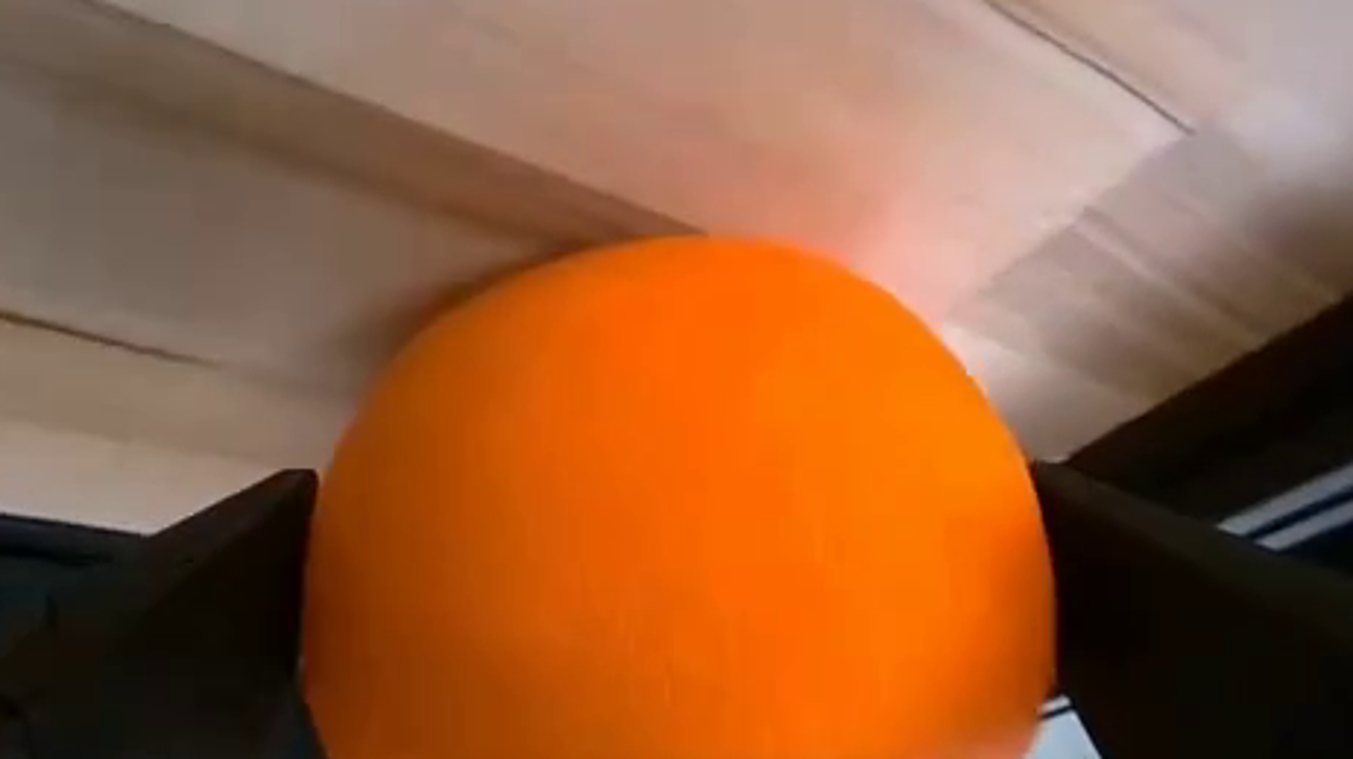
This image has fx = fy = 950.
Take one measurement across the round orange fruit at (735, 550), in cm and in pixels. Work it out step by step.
Actual size ≈ 7.1 cm
Opposite edges: (311, 550), (1049, 550)
Size in pixels = 1049 - 311 = 738 px
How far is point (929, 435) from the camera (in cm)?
8.6
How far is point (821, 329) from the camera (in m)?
0.089
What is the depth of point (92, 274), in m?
0.099
